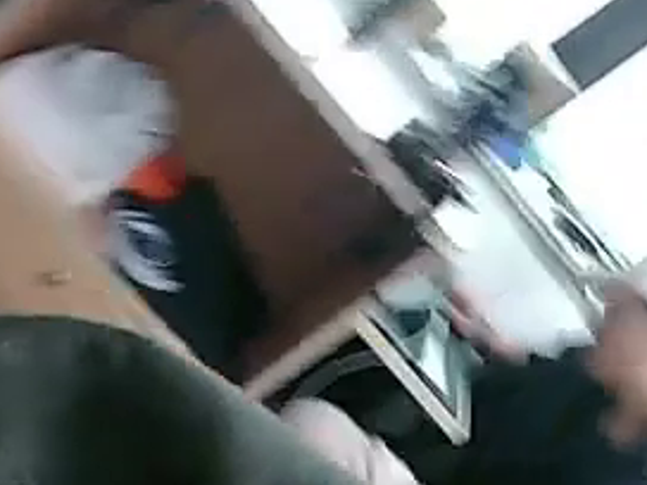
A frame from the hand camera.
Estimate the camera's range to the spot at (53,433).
It's 141 mm away.
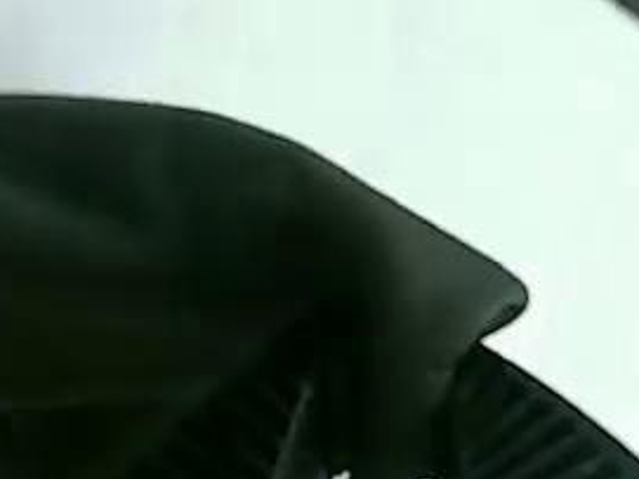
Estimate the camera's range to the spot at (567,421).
It's 111 mm away.
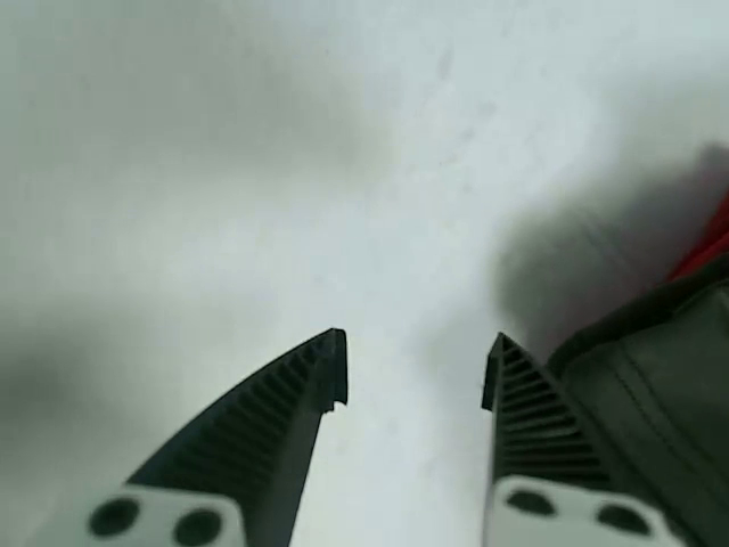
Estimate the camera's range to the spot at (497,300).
It's 202 mm away.
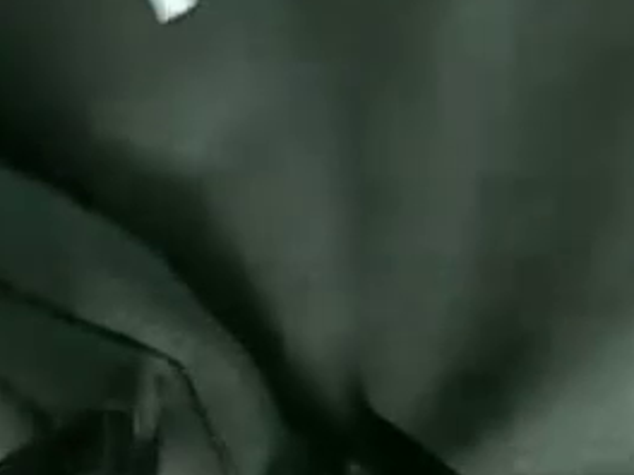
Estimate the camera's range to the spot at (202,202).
It's 126 mm away.
